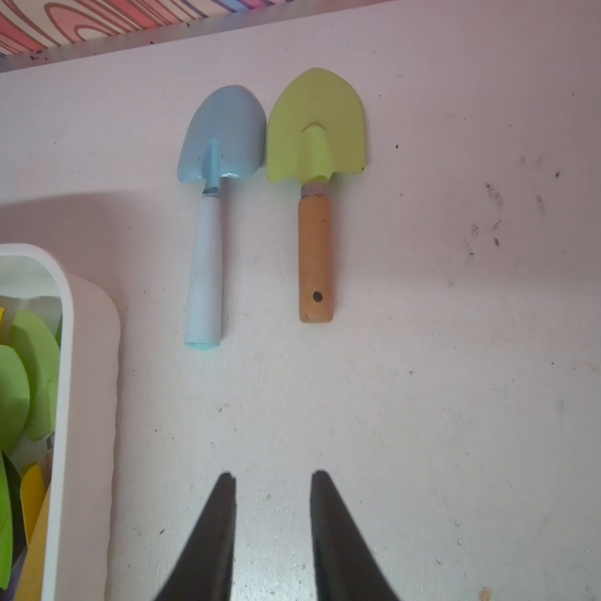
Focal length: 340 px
Give the end-effector-frame move to the yellow-green shovel at pixel (313, 131), all three parts.
A) left: 3 centimeters, down: 8 centimeters, forward: 21 centimeters
B) left: 3 centimeters, up: 8 centimeters, forward: 21 centimeters
C) right: 3 centimeters, down: 8 centimeters, forward: 21 centimeters
D) right: 3 centimeters, up: 8 centimeters, forward: 21 centimeters

D

What horizontal-and-vertical displacement aligns the gripper with the blue shovel at pixel (221, 136)?
A) right: 4 centimeters, up: 8 centimeters
B) left: 4 centimeters, up: 8 centimeters
C) left: 4 centimeters, down: 8 centimeters
D) right: 4 centimeters, down: 8 centimeters

B

Along the gripper's forward direction, how far do the fingertips have left to the blue shovel at pixel (221, 136)?
A) 16 centimeters
B) 11 centimeters
C) 22 centimeters

C

